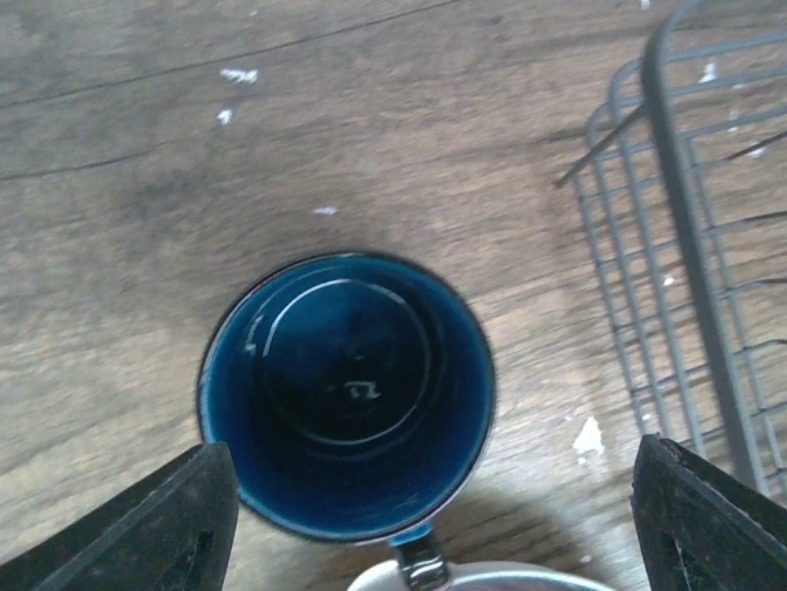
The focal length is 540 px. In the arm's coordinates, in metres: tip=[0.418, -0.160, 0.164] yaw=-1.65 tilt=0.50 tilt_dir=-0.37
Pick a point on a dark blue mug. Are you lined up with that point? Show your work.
Dark blue mug: at (346, 396)
Spot straight below the gripper: (383, 368)
Error right in the image: about -0.016 m
Error up in the image: about -0.011 m
Image right, in the arm's axes = (cos(yaw), sin(yaw)) = (cos(-1.65), sin(-1.65)) = (-0.079, -0.997)
Image up, in the arm's axes = (-sin(yaw), cos(yaw)) = (0.997, -0.079)
Move = error right * image right + error up * image up = -0.016 * (-0.079, -0.997) + (-0.011) * (0.997, -0.079) = (-0.010, 0.017) m
New position = tip + move = (0.418, -0.160) + (-0.010, 0.017) = (0.408, -0.143) m
Distance to move = sqrt((-0.010)^2 + 0.017^2) = 0.01972 m
Lined up (within 0.02 m)? 0.01972 < 0.02, so yes
